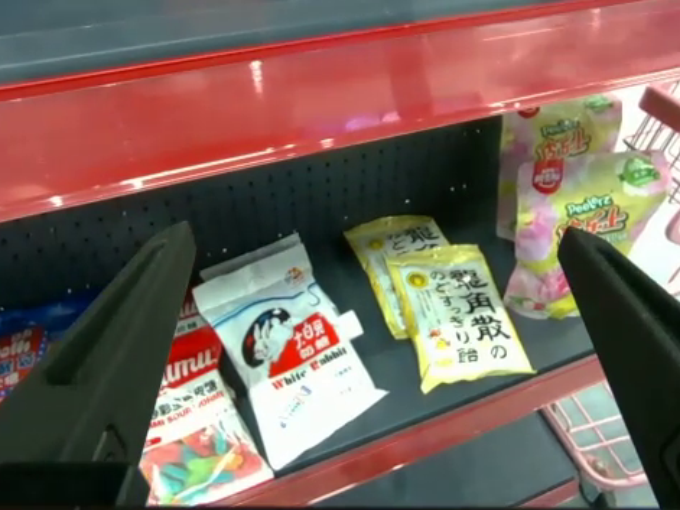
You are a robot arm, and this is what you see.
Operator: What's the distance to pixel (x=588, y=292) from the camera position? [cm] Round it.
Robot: ~12 cm
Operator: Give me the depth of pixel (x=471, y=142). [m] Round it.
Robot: ~0.64 m
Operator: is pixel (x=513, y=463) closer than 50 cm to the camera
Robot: No
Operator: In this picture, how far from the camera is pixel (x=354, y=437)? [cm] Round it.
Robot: ~48 cm
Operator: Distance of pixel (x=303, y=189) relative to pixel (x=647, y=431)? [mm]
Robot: ~531 mm
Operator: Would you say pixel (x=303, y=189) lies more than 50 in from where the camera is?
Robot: No
